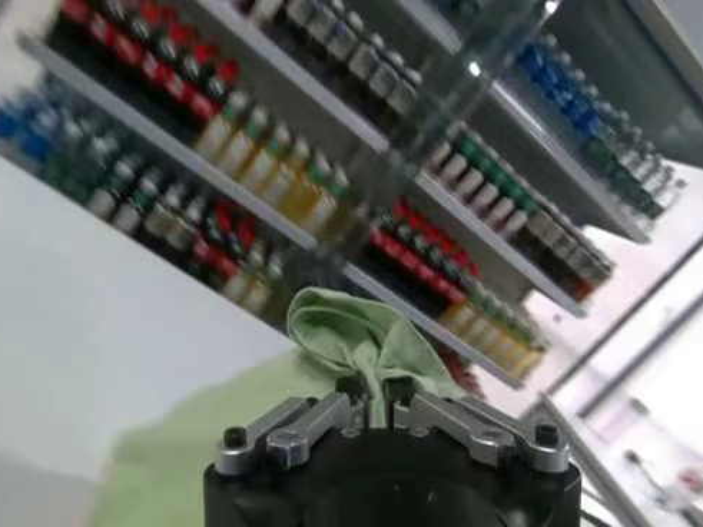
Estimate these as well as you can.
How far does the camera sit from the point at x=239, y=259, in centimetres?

Approx. 142.4 cm

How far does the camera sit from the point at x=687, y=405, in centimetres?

Approx. 292.3 cm

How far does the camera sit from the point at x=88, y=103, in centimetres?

Approx. 139.1 cm

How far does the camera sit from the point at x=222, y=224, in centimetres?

Approx. 137.8 cm

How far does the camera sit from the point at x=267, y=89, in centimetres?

Approx. 153.8 cm

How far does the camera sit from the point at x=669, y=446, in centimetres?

Approx. 301.6 cm

